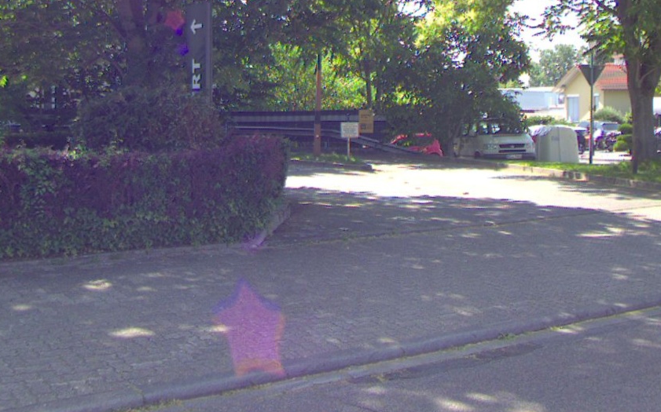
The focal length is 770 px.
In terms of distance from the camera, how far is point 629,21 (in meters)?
21.0

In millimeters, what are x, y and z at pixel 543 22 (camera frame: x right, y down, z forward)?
(5061, -4304, 19353)

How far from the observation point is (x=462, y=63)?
26.1m

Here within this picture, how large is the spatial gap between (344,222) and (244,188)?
182 centimetres

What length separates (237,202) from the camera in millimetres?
8835

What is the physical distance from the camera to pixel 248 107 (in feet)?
101

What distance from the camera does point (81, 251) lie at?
7616 mm

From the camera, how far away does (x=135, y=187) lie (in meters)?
7.96

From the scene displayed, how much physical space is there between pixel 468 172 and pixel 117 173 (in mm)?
13603

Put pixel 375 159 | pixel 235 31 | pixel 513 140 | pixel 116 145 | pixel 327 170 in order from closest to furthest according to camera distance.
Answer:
pixel 116 145, pixel 235 31, pixel 327 170, pixel 375 159, pixel 513 140

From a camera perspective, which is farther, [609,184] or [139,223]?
[609,184]

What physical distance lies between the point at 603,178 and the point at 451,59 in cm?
1297

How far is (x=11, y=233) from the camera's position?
7.16 m

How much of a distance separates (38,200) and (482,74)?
23714mm

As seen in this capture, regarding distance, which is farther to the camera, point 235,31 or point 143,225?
point 235,31

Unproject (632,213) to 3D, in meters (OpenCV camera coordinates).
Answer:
(4.55, 0.07, 12.84)

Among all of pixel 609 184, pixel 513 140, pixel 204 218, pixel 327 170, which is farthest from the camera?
pixel 513 140

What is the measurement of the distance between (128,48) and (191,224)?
4.70 m

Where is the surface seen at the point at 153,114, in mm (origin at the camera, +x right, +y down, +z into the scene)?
(-2068, -1015, 8833)

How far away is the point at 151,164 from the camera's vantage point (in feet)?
26.3

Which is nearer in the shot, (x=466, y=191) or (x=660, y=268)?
(x=660, y=268)

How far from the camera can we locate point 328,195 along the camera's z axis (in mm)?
14097

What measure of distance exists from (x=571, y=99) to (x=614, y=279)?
234 feet
